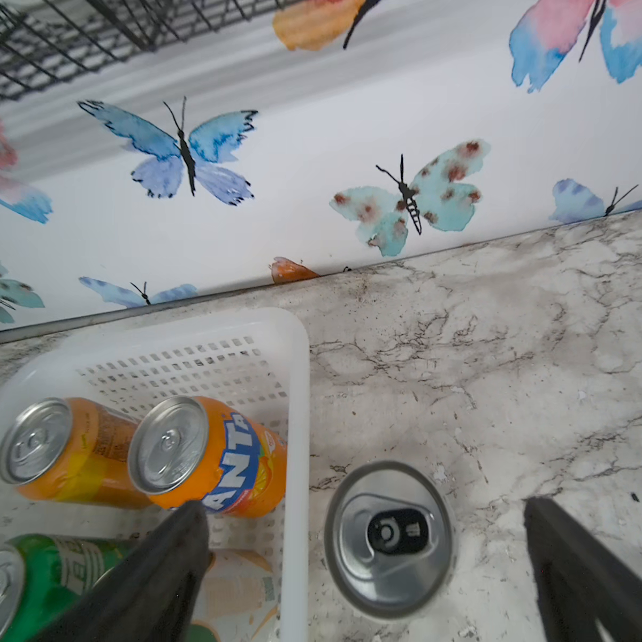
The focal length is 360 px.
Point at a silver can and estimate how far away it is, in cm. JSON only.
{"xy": [388, 516], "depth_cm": 14.9}
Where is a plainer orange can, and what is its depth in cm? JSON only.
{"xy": [63, 451], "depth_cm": 23.2}
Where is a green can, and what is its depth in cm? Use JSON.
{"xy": [14, 587], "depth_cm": 19.7}
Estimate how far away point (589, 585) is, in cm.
7.2
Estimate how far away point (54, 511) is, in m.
0.289
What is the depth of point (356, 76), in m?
0.274
